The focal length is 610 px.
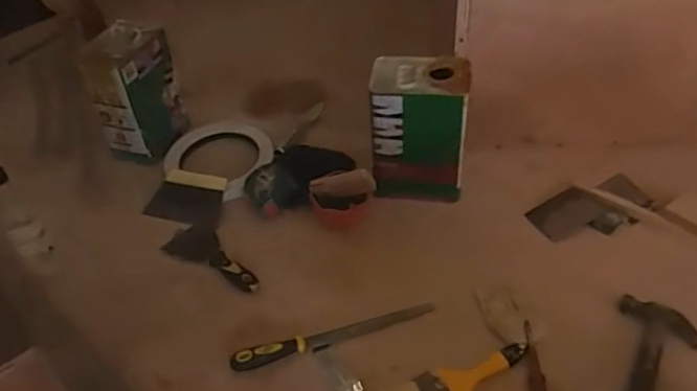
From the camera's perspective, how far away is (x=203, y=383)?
0.842 m

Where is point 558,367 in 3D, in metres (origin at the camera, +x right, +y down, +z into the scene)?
(0.282, 0.231, 0.819)

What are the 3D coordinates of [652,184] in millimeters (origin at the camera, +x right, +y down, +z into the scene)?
(519, -19, 1041)

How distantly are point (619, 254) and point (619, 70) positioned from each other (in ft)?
1.078

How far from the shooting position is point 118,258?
107.7 centimetres

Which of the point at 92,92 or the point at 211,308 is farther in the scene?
the point at 92,92

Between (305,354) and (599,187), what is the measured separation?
591mm

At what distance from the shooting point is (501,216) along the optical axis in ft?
3.367

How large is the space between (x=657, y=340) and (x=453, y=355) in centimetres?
28.0

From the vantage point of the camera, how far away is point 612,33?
1012mm

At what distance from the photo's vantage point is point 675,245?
37.86 inches

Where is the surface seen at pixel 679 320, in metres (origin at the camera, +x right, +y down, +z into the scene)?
(0.467, 0.176, 0.859)

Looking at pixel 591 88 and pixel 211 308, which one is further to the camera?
pixel 591 88

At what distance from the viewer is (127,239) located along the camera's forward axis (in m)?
1.087

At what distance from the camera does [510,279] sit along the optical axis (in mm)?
916

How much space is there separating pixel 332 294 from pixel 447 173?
0.935 ft

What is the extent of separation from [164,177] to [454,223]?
54.0cm

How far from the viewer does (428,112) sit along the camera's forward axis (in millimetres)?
966

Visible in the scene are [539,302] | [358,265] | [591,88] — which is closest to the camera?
[539,302]

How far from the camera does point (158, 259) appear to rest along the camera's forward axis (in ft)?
3.481

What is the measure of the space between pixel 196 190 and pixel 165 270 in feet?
0.528

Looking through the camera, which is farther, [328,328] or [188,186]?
[188,186]

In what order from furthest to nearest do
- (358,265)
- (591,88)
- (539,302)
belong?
(591,88), (358,265), (539,302)
